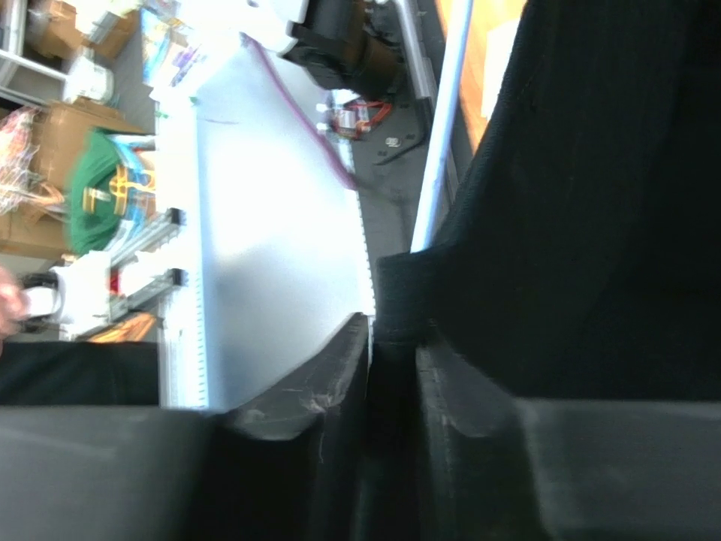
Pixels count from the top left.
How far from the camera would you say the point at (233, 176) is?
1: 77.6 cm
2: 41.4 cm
1: 77.6 cm

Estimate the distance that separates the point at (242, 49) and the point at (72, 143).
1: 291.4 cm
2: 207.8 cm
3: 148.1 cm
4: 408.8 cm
2: 207.8 cm

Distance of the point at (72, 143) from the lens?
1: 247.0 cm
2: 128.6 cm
1: 247.0 cm

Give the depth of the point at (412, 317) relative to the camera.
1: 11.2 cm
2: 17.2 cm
1: 11.2 cm

